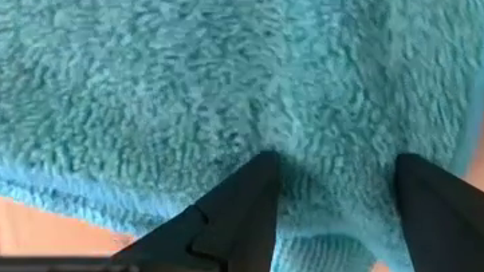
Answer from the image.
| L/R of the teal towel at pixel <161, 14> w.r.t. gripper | left |
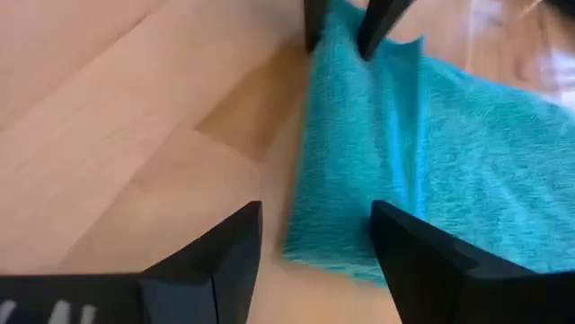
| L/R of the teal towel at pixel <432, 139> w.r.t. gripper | right |
